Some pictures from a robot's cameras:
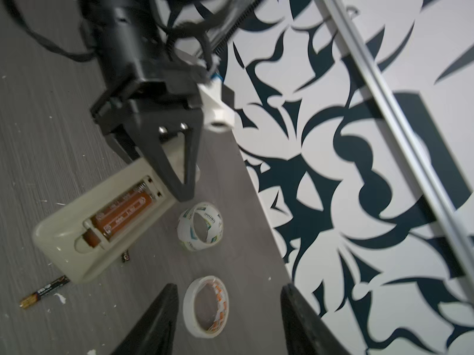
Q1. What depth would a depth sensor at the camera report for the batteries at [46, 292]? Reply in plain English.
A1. Measured from the camera, the batteries at [46, 292] are 22.5 centimeters away.

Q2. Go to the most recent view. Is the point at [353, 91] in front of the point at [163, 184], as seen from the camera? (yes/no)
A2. No

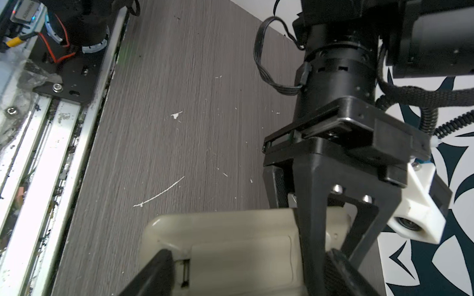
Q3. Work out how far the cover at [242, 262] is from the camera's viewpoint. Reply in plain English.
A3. The camera is separated from the cover at [242, 262] by 11.3 centimeters.

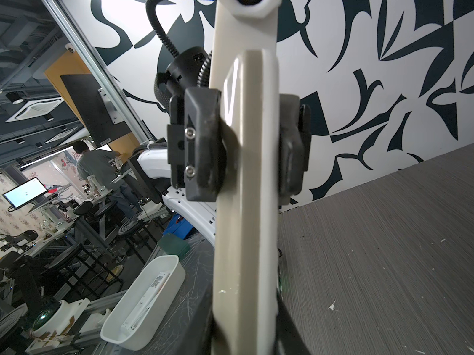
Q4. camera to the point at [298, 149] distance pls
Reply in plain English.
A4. Measured from the camera, the point at [298, 149] is 6.3 centimeters away.

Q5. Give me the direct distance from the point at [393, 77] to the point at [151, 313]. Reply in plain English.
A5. A straight line from the point at [393, 77] to the point at [151, 313] would be 88.7 centimeters long.

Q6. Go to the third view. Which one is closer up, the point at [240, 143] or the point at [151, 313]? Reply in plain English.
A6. When the point at [240, 143] and the point at [151, 313] are compared by distance to the camera, the closer is the point at [240, 143].

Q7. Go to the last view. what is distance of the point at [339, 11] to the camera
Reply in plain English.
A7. From the lens, the point at [339, 11] is about 49.8 centimeters away.

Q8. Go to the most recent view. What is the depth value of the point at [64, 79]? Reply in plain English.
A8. Looking through the camera, the point at [64, 79] is about 59.6 centimeters away.

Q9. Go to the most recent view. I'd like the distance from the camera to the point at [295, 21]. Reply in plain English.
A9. As far as I can tell, the point at [295, 21] is 51.6 centimeters from the camera.

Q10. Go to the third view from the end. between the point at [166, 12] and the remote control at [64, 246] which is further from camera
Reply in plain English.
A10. Of the point at [166, 12] and the remote control at [64, 246], the camera is farther from the point at [166, 12].

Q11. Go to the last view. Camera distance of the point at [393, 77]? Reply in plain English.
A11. The point at [393, 77] sits 54.4 centimeters from the camera.

